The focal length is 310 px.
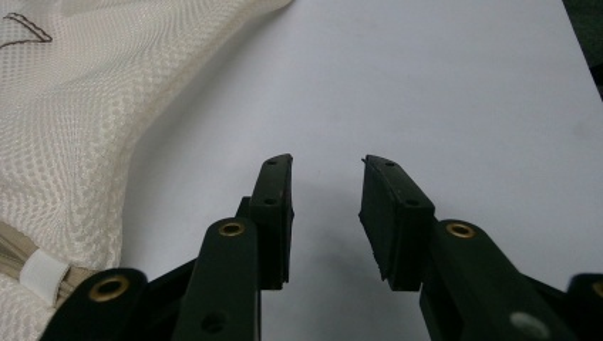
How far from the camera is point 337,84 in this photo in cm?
17.9

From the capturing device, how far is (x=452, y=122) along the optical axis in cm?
15.4

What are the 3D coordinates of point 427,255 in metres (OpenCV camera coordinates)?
(0.030, 0.020, 0.073)

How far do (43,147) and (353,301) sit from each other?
0.151m

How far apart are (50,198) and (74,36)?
16.3 centimetres

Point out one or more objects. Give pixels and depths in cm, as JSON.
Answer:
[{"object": "emblem", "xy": [24, 29], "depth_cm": 23.3}]

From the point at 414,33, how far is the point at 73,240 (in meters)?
0.215

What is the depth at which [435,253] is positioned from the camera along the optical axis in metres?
0.066

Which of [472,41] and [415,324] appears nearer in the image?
[415,324]

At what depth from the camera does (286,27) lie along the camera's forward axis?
22.0 centimetres

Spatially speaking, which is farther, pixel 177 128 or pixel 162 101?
pixel 177 128

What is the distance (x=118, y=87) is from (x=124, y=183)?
4.4cm

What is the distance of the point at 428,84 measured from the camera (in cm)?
17.2

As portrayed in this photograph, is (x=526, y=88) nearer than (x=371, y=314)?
No

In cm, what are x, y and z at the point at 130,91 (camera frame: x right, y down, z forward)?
(-7.5, -3.4, 13.4)

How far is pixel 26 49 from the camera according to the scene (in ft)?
0.730

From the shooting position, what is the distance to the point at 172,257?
12.6 cm

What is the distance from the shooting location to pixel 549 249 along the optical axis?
11.5 cm
